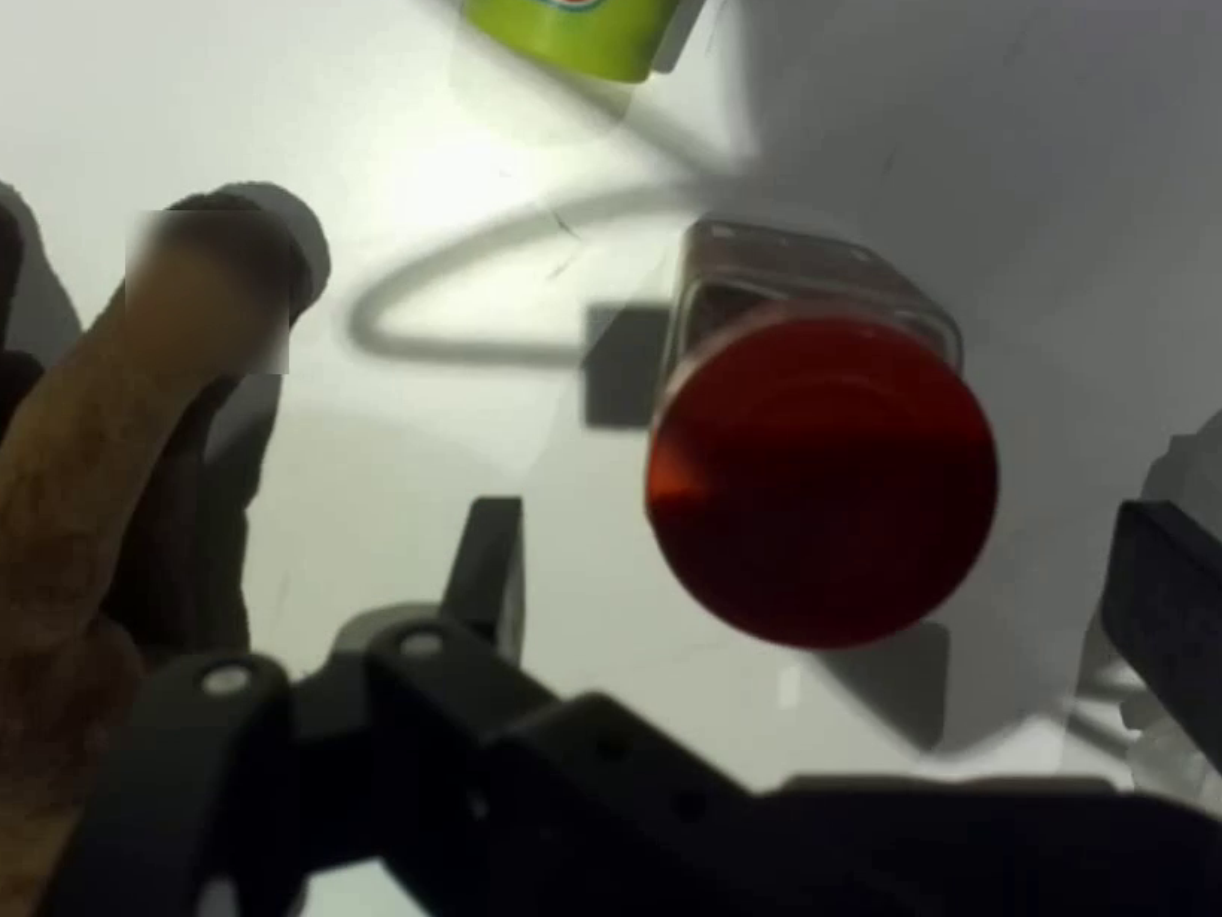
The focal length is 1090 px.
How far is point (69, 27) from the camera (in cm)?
23.4
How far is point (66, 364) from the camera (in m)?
0.201
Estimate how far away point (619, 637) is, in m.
0.263
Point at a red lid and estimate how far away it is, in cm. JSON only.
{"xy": [824, 474], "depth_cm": 13.2}
